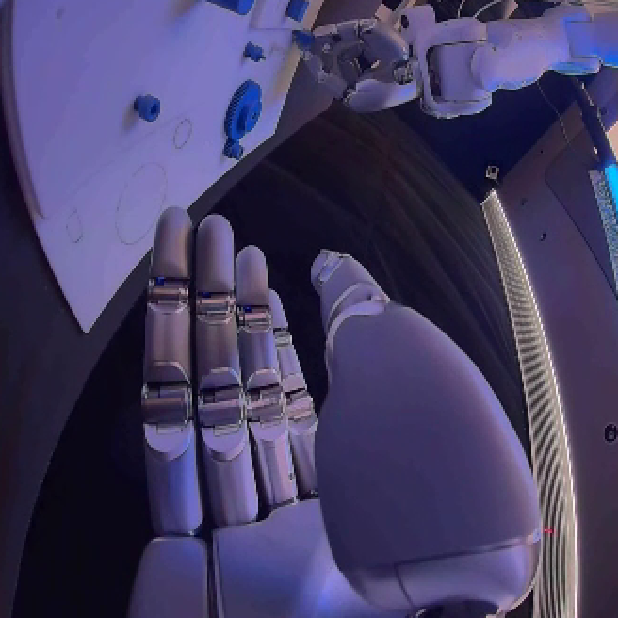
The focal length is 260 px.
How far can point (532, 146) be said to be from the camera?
1891 mm

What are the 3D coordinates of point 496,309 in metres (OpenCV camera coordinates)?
(1.296, -0.029, 1.466)

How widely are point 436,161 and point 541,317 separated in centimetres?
153.8

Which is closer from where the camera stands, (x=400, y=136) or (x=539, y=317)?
(x=539, y=317)

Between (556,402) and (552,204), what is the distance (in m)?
1.417

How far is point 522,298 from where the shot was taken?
4.964 feet

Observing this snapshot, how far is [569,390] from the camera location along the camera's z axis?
92.5cm

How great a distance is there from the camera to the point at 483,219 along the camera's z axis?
2.285 m

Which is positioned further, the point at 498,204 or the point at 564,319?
the point at 498,204

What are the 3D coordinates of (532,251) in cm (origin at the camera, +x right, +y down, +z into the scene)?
(182.3, -45.1, 158.5)

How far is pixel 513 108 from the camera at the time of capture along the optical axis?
178.0cm

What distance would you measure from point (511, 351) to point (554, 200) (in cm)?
121.8

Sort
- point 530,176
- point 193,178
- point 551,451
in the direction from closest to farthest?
point 193,178 → point 551,451 → point 530,176

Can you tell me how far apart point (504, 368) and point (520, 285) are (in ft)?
2.540

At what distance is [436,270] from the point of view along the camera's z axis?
1200 mm

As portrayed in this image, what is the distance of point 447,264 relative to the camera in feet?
4.268

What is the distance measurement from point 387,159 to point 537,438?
1653 millimetres

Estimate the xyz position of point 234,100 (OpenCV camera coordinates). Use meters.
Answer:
(-0.088, -0.191, 0.256)

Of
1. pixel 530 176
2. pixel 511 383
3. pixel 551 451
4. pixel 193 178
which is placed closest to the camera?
pixel 193 178

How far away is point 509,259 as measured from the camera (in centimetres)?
178.9

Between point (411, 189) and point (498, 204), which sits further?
point (498, 204)

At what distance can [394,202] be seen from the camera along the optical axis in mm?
1259

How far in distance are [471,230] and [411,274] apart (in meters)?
1.270
